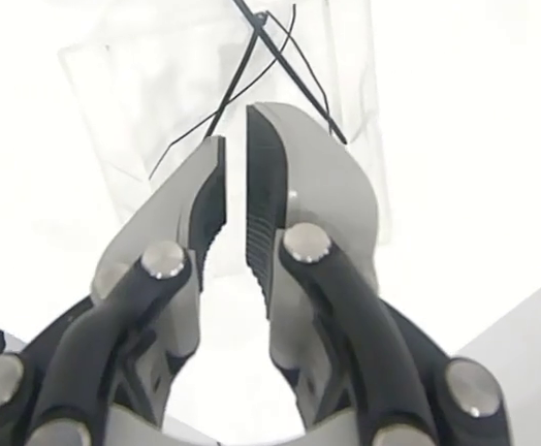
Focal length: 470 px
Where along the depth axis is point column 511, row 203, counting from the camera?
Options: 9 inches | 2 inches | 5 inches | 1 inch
9 inches
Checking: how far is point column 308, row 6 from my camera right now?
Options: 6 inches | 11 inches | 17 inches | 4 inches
6 inches
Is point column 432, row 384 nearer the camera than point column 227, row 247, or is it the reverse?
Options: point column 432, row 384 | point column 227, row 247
point column 432, row 384
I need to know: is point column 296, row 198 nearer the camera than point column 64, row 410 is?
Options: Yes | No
No
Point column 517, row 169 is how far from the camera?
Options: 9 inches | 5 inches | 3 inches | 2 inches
9 inches
